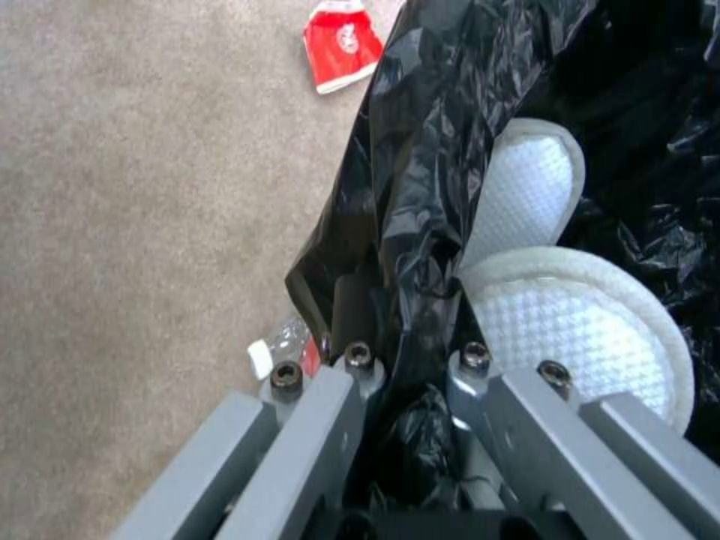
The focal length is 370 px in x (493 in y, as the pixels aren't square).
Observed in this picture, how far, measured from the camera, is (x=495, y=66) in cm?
10.7

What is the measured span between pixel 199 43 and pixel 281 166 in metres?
0.18

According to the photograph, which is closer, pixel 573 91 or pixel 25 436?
pixel 573 91

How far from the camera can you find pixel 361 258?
0.12 m

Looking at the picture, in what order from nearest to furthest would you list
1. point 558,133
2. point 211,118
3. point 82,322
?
point 558,133 < point 82,322 < point 211,118

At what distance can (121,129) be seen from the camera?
0.46m

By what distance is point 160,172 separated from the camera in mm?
458

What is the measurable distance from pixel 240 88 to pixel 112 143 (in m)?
0.18

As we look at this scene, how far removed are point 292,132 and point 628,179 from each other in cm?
44.7

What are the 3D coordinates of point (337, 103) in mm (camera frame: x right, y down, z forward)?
(-36, -199, 593)

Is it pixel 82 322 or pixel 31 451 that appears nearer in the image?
pixel 31 451

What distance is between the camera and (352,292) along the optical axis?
0.363 feet

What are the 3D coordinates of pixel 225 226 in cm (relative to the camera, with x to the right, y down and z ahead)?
(-17.1, -4.0, 46.9)

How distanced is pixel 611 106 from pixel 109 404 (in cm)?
45.3

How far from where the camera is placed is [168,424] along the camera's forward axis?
385mm

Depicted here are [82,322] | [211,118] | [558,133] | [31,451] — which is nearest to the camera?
[558,133]

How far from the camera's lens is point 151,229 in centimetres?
43.5

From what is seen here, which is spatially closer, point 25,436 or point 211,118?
point 25,436

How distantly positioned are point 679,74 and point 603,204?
0.05 meters

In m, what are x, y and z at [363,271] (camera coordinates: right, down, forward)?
(0.001, 0.001, 0.113)

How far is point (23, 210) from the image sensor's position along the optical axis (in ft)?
1.29

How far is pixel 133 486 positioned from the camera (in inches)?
14.14

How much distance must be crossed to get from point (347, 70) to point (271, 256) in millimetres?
269
